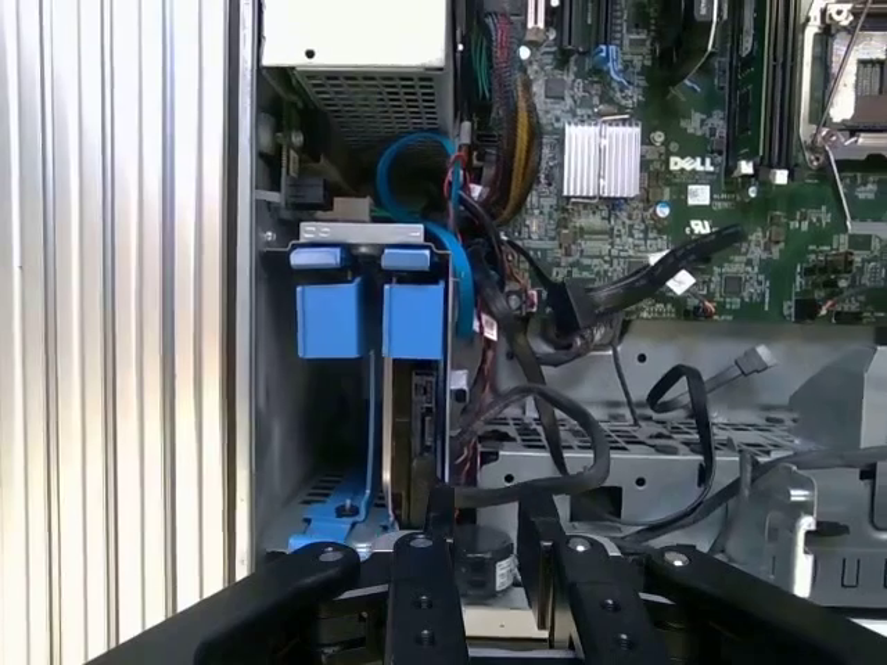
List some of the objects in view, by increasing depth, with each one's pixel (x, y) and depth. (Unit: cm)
silver heat sink: [381, 69], 18.1 cm
black cable: [862, 457], 21.1 cm
black cable: [494, 299], 22.8 cm
blue flat cable: [460, 265], 23.4 cm
black cable: [467, 202], 24.7 cm
black cable: [699, 402], 25.7 cm
silver heat sink: [602, 160], 31.2 cm
black cable: [756, 359], 31.8 cm
black cable: [582, 347], 31.9 cm
black cable: [640, 286], 32.1 cm
green motherboard: [814, 250], 32.1 cm

